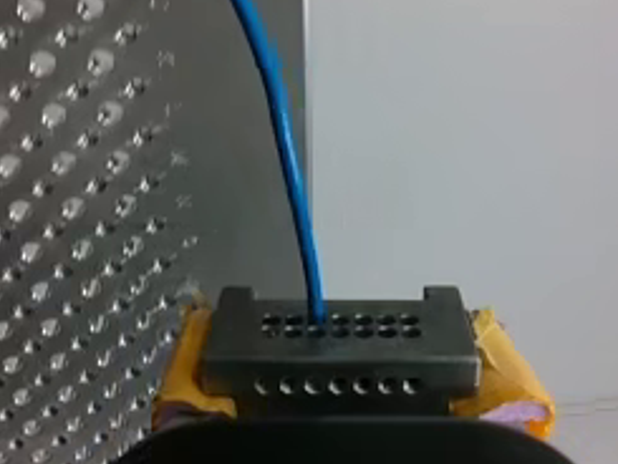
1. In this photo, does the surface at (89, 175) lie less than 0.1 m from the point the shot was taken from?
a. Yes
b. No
b. No
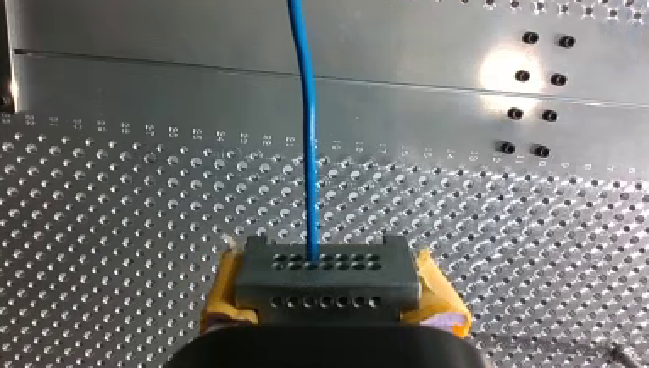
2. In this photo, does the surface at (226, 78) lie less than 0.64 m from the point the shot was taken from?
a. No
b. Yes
b. Yes
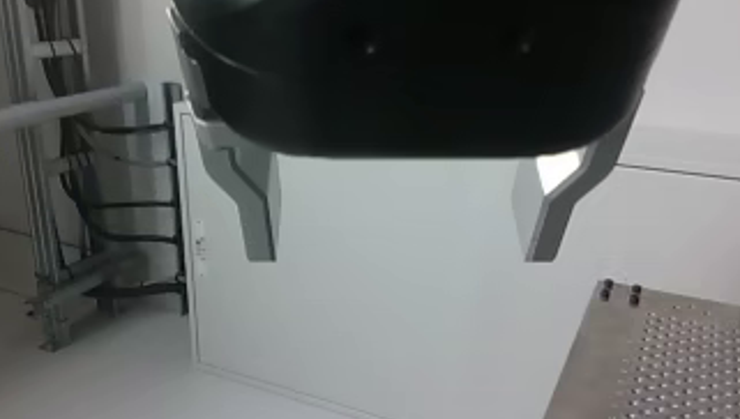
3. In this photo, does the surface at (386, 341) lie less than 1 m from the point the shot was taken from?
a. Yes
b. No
b. No
